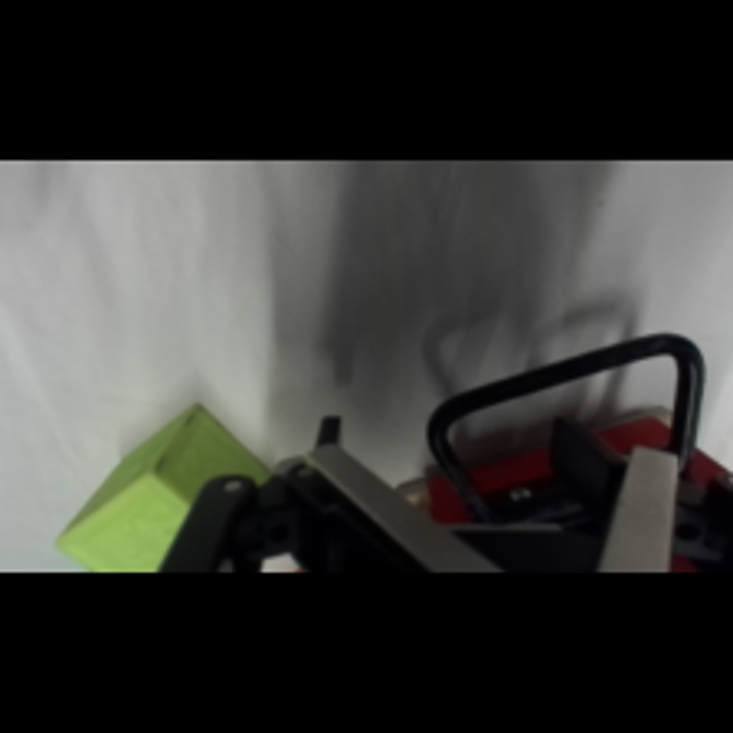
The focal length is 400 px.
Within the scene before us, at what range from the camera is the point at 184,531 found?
0.279 ft

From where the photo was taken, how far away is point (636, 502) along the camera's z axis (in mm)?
86

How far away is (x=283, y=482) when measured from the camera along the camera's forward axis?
0.352ft

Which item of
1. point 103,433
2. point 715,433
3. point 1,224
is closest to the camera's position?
point 1,224

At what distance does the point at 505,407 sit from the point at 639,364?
69 mm

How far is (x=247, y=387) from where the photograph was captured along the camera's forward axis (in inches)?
7.41

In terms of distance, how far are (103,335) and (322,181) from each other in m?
0.116

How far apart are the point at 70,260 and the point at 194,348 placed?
2.28 inches

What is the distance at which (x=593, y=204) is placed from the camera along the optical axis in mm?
165

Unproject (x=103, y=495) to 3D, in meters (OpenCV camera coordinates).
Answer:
(-0.111, 0.052, 0.166)

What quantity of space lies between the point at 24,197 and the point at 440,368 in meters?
0.182

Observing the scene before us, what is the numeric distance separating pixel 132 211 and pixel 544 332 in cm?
18.4

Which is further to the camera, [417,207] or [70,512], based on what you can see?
[70,512]

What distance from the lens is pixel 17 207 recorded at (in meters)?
0.151

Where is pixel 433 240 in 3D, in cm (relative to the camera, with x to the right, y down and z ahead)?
(2.8, -5.5, 16.6)

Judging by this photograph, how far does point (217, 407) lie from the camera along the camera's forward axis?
0.191 meters

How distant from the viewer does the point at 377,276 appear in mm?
171

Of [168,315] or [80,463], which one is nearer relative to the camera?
[168,315]

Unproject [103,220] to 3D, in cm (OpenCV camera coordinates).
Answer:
(-10.4, -5.9, 15.5)

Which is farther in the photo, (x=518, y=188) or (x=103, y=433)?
(x=103, y=433)

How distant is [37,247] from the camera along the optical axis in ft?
0.517

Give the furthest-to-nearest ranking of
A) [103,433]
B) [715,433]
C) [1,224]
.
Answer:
[715,433]
[103,433]
[1,224]

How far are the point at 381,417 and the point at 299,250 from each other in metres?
0.089
